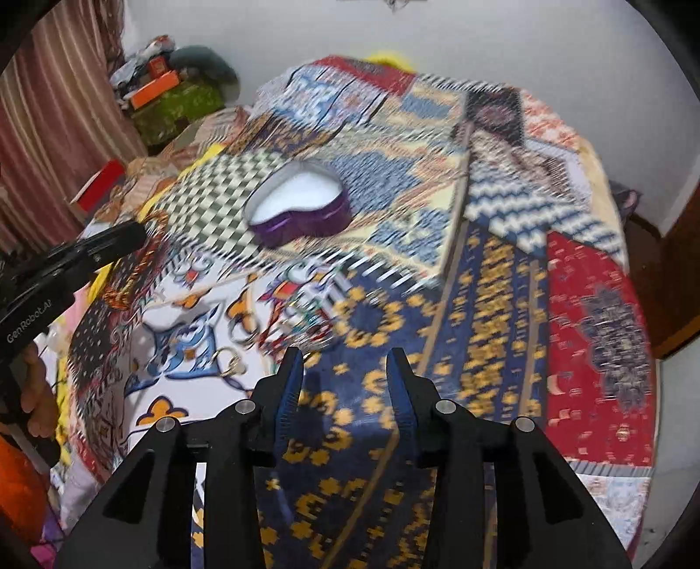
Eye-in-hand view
Operator: For the patchwork bedspread at x=503, y=272 and the heart-shaped box at x=302, y=210, which is farther from the camera?
Robot: the heart-shaped box
Operator: Tell me if point x=498, y=437 is beyond 3.3 cm from the camera.
Robot: yes
Operator: Who is nearer to the camera, point x=406, y=374 or point x=278, y=108?
Robot: point x=406, y=374
Operator: What's the z-distance of point x=505, y=298 from the camera?
Robot: ~16.3 cm
